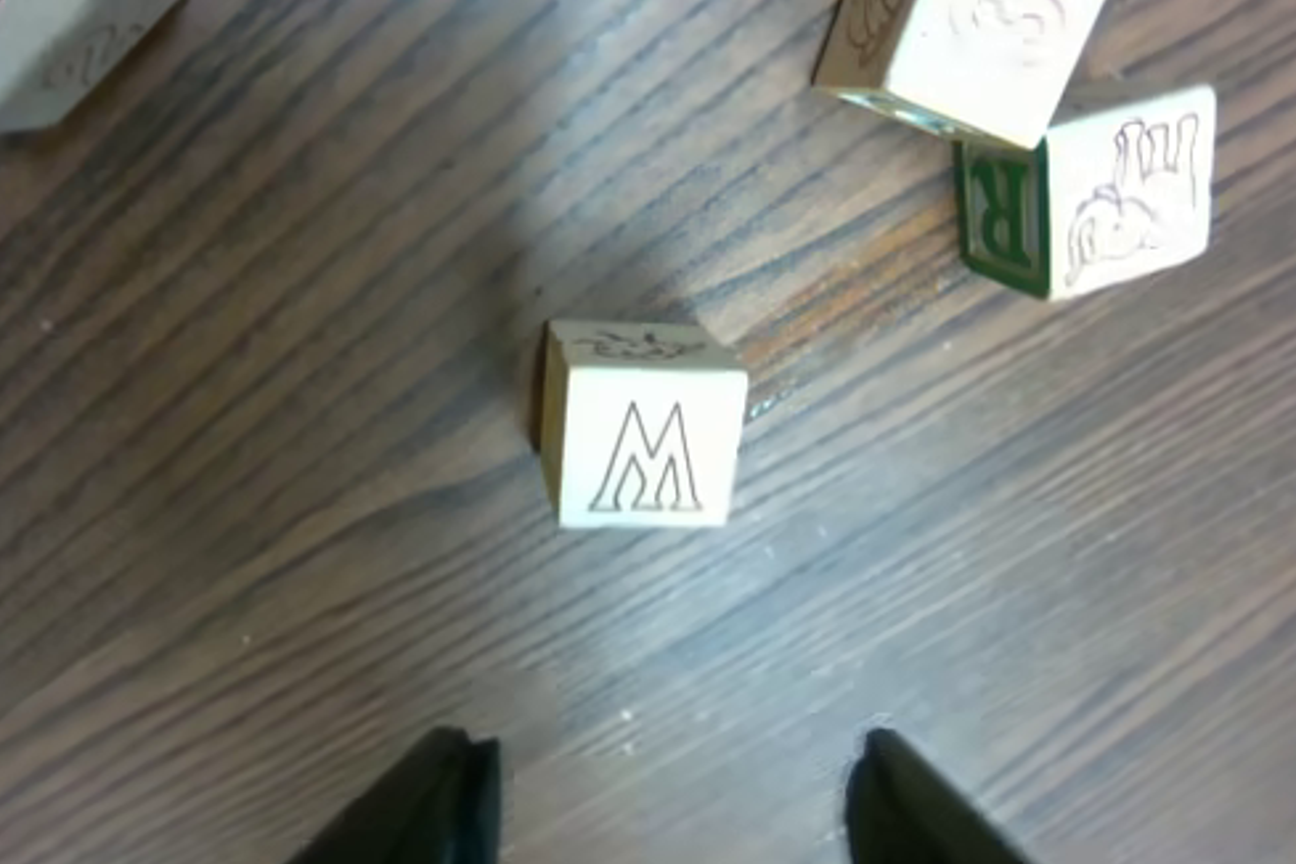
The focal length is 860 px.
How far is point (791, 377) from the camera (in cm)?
17.9
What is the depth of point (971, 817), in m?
0.07
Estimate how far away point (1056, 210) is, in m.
0.14
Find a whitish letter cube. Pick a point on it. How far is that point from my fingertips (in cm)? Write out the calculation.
Where the fingertips would meet: pixel (635, 775), depth ≈ 9.5 cm
Whitish letter cube: pixel (645, 401), depth ≈ 14.2 cm
Ahead = object depth - fingertip depth = 14.2 - 9.5 = 4.7 cm
Right of the fingertips ≈ 0.1 cm
Down from the fingertips ≈ -4.5 cm
Total distance = sqrt(ahead^2 + right^2 + down^2) = sqrt(4.7^2 + 0.1^2 + (-4.5)^2) = 6.5 cm
